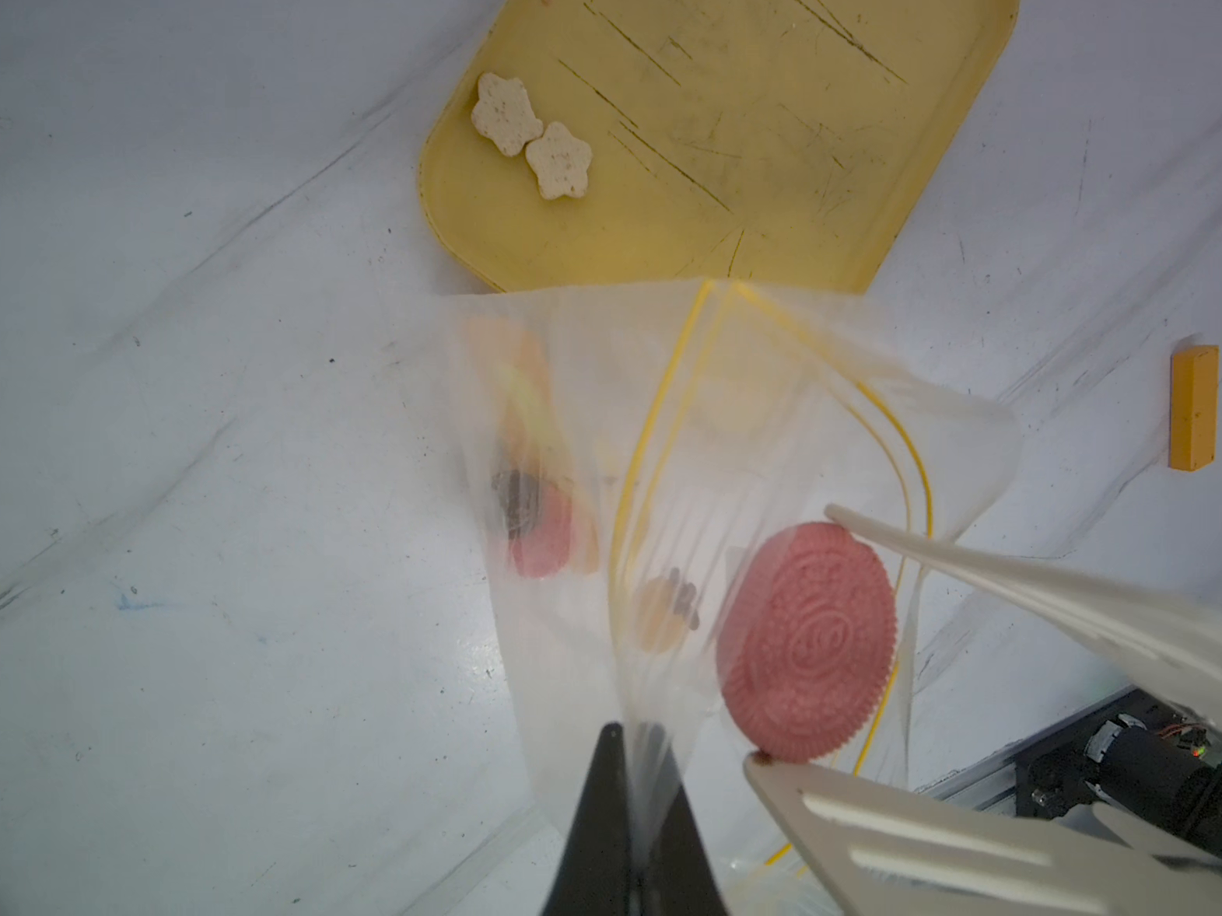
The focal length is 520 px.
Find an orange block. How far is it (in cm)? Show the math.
Position in the image: (1197, 363)
Endpoints: (1192, 471), (1195, 346)
Size in the image = sqrt((1195 - 1192)^2 + (471 - 346)^2) = 125 px
Physical size: about 9.1 cm
Distance = focal length * physical size / size in the image = 520 * 9.1 / 125 = 37.9 cm
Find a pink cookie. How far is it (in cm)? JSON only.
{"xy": [808, 632], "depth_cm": 10.1}
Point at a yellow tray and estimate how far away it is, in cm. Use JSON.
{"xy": [766, 107], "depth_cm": 26.9}
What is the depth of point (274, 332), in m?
0.22
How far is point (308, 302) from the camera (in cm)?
22.2
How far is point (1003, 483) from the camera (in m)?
0.37
